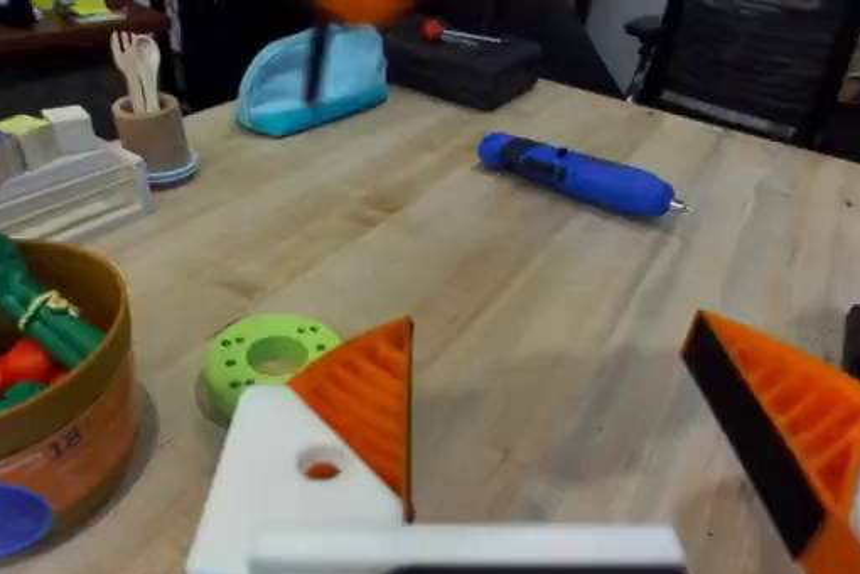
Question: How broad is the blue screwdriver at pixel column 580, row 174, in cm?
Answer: That'd be about 4.6 cm.

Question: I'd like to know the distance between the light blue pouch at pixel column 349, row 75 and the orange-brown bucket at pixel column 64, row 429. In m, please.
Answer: Just about 0.596 m.

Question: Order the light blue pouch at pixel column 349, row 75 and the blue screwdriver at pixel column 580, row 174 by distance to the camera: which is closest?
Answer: The blue screwdriver, it seems.

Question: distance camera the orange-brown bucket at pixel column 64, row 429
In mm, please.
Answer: Roughly 259 mm.

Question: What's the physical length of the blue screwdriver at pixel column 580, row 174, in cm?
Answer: It measures roughly 22.0 cm.

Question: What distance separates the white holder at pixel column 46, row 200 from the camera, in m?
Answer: 0.480 m from the camera.

